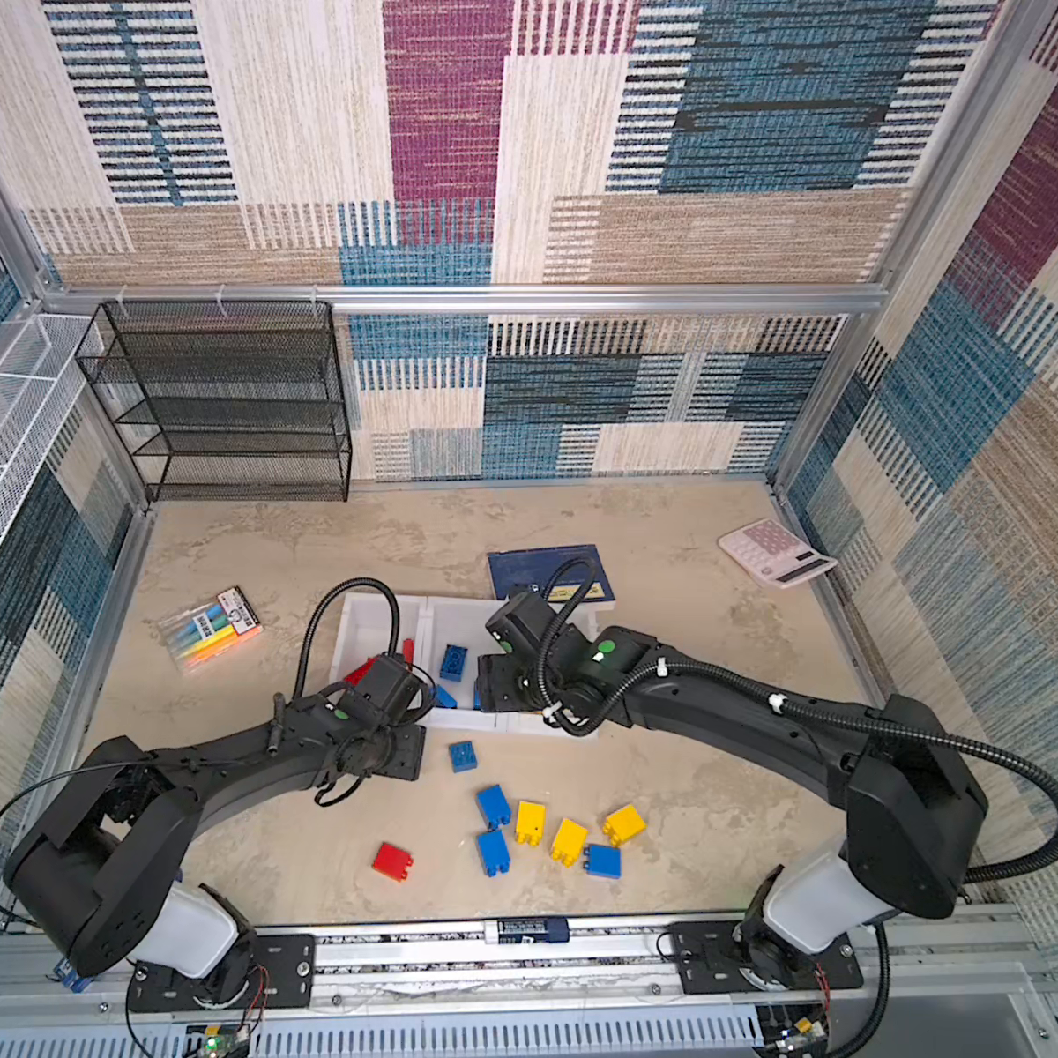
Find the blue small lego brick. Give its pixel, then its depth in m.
(463, 755), 0.890 m
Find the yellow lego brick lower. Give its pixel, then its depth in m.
(569, 840), 0.816 m
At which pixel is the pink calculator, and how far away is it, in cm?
(784, 559), 108.8 cm
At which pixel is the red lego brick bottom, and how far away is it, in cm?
(388, 858), 81.9 cm
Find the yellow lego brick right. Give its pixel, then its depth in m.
(625, 825), 0.827 m
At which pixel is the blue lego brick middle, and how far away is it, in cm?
(492, 801), 84.4 cm
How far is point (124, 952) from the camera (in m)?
0.459
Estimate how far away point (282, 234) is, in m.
0.899
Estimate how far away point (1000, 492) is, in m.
0.783
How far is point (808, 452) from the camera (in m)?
1.186
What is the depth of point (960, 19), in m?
0.736
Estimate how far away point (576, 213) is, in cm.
89.0
